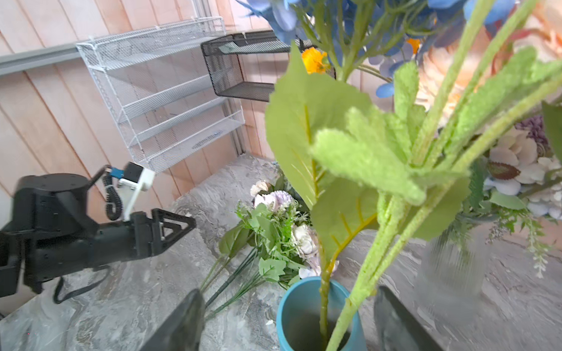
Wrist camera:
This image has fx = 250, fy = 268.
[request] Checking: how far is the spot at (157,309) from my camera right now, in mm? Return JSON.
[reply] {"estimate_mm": 507}
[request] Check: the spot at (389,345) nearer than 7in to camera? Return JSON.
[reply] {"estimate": true}
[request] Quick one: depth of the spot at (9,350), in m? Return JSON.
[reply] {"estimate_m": 0.500}
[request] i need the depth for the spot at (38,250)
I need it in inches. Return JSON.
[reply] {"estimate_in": 12.3}
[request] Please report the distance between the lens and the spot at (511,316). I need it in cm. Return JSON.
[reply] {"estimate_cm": 38.3}
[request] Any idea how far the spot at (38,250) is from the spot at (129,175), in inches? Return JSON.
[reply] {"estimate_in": 5.3}
